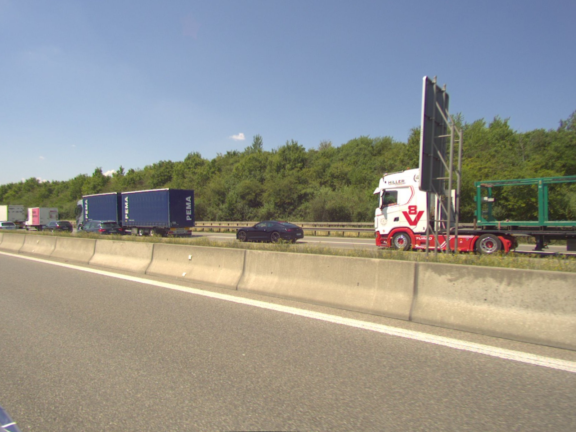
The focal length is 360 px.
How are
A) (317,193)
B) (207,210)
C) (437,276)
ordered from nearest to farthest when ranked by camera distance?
(437,276) < (317,193) < (207,210)

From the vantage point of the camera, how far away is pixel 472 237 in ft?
51.3

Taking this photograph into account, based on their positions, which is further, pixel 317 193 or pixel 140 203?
pixel 317 193

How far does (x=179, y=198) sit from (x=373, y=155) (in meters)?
31.4

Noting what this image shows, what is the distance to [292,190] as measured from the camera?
46.3 m

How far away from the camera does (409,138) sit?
43365mm

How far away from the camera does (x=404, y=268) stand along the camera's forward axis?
215 inches

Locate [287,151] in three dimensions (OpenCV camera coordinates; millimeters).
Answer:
(-213, -9514, 54460)

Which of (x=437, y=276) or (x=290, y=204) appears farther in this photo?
(x=290, y=204)

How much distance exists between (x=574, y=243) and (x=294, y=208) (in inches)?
1283

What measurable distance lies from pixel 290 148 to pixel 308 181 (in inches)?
267

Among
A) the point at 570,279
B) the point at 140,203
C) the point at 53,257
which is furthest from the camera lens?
the point at 140,203

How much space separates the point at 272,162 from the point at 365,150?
42.9 ft

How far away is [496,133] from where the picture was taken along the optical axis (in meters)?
39.6

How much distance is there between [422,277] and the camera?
17.3 ft

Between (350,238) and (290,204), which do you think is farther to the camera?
(290,204)

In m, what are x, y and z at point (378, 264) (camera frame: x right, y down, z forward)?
(1.40, 0.73, 5.68)

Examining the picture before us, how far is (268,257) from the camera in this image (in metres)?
7.06

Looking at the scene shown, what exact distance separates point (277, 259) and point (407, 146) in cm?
4053

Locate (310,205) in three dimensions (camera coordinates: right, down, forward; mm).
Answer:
(2714, -1260, 44303)

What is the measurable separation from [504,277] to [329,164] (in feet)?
151

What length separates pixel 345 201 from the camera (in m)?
42.6

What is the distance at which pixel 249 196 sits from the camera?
4990 cm
